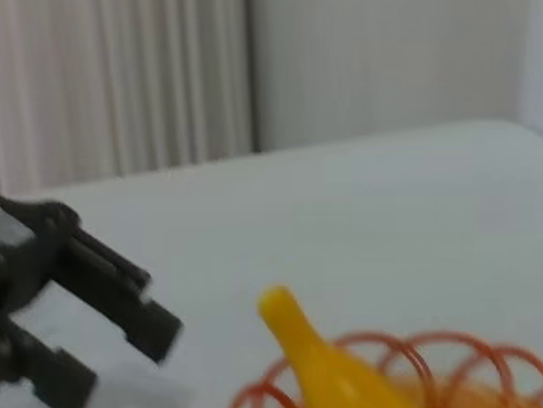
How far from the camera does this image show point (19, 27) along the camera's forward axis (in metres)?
1.65

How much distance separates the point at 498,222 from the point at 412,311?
121 mm

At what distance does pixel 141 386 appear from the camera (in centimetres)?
49.0

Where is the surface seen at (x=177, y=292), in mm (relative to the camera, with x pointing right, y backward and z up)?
(-48, -578, -45)

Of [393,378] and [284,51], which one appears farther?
[284,51]

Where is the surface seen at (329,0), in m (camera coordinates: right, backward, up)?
(0.072, -1.434, 0.250)

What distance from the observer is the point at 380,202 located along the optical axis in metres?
0.68

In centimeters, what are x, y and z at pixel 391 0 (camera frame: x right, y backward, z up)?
(12.9, -125.3, 21.8)

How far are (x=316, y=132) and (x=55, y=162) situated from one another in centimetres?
43.0

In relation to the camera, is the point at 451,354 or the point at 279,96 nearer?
the point at 451,354

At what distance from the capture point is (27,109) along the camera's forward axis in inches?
66.77

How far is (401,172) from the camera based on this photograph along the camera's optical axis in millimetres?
725

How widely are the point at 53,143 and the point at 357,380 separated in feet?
4.58

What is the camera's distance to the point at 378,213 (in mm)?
663

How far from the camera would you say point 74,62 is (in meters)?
1.69

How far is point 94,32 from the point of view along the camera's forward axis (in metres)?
1.68

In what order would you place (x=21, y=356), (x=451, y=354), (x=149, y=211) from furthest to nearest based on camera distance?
(x=149, y=211), (x=451, y=354), (x=21, y=356)

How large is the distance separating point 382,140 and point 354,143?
0.02 m

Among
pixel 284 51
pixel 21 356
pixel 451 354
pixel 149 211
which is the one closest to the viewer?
pixel 21 356

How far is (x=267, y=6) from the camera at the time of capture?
5.469ft

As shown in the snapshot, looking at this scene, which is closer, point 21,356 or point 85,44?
point 21,356

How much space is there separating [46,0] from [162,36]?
0.18 m

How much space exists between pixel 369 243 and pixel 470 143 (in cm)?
17.8
